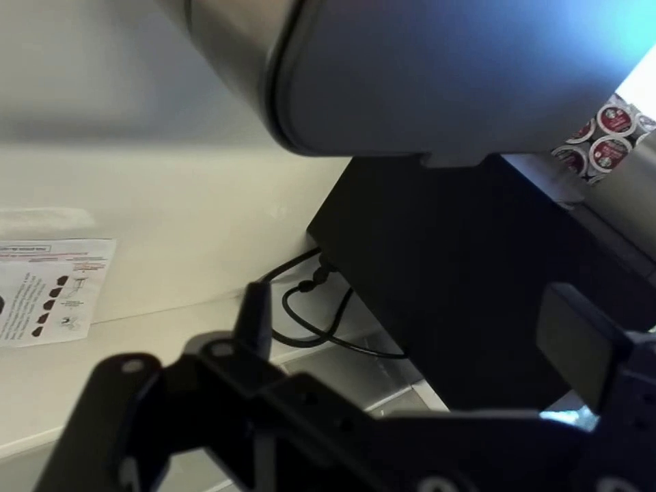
closer to camera: the surface at 236,306 or the surface at 70,33? The surface at 70,33.
Which one's nearer, the surface at 521,402 or the surface at 120,463? The surface at 120,463.
what's the real distance the surface at 120,463 to the surface at 368,234
Give it in inches. Roughly 19.9 inches.
Depth reading at the surface at 434,297, in inches? Roughly 20.8 inches.
Compute the norm of the vector from the surface at 434,297 to the surface at 70,33. Give it in inches. Roughly 15.6 inches.
What's the z-distance of the surface at 368,234 from the camera, in inches? Roughly 22.7 inches.
